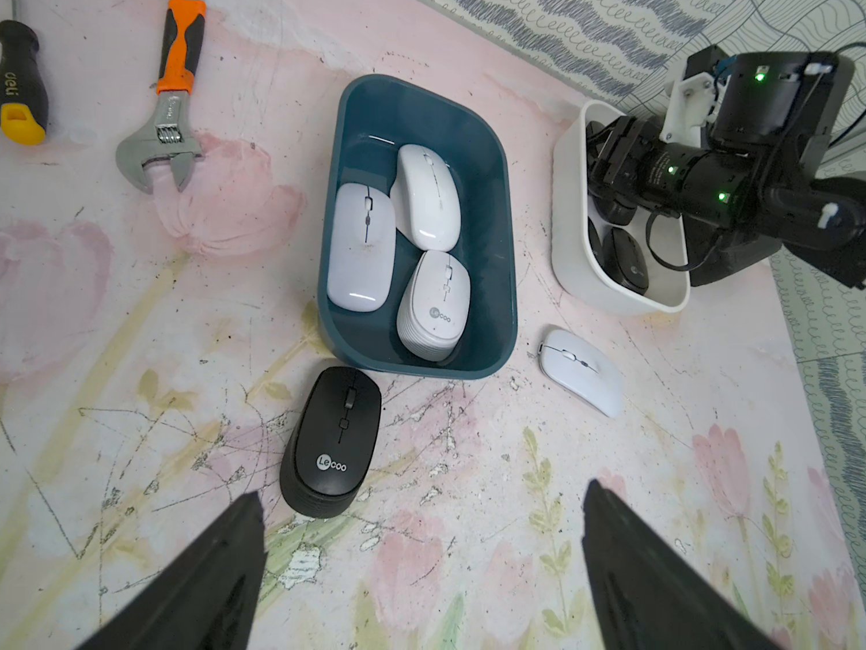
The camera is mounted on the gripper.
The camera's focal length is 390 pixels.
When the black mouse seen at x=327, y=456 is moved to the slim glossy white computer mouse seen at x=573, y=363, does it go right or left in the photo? Right
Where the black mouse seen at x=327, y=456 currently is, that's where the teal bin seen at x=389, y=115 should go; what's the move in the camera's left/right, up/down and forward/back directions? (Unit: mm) 32 mm left, 264 mm down, 107 mm back
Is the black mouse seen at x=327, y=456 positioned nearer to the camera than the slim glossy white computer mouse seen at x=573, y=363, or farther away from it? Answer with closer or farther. Closer
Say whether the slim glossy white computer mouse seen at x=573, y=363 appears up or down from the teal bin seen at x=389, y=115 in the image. Down
